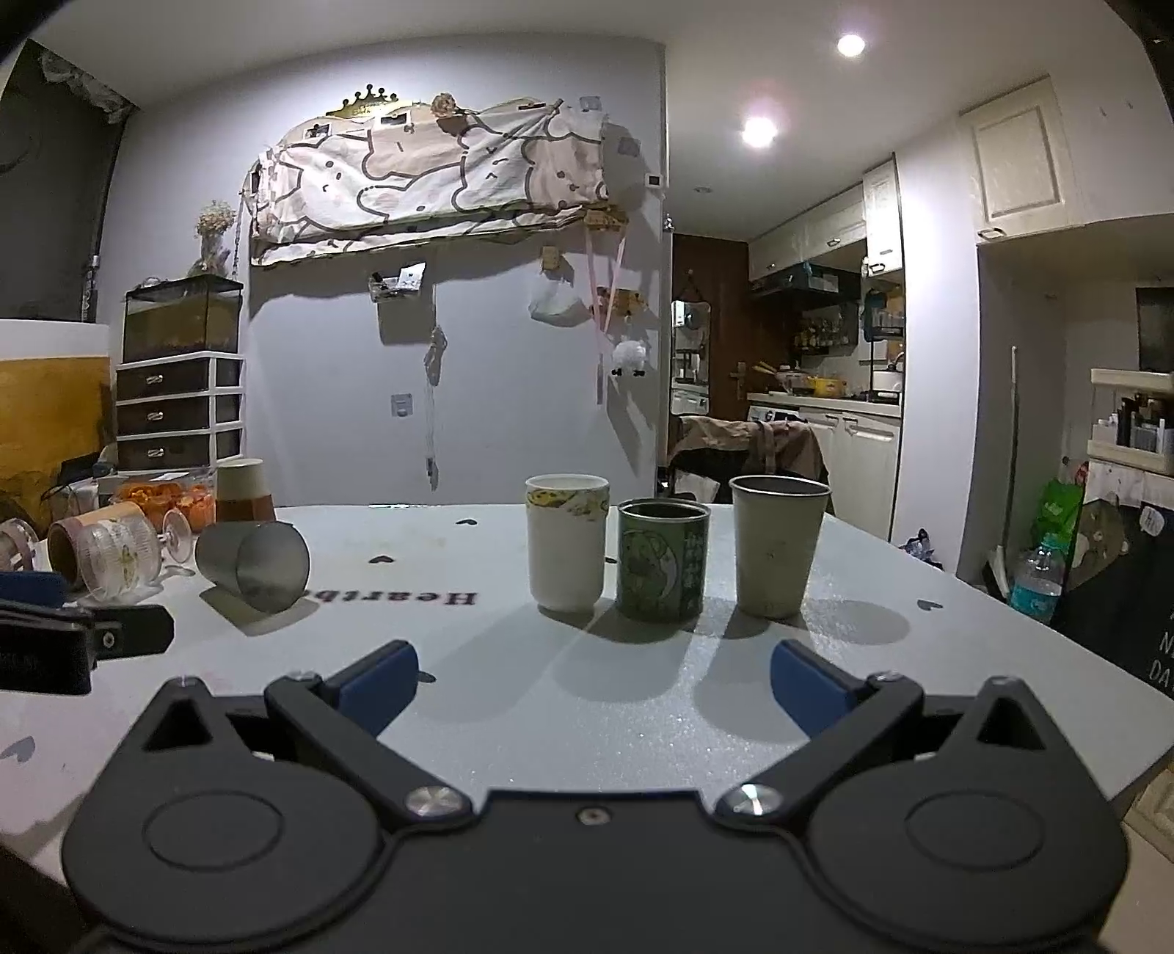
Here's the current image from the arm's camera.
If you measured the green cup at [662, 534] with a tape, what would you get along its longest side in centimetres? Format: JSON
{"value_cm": 10.2}
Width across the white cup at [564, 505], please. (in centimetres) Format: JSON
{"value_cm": 5.8}
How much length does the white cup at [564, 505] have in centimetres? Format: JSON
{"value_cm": 10.7}
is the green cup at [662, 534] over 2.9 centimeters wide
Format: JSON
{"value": true}
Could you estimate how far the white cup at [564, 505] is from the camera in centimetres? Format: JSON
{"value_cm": 39.8}
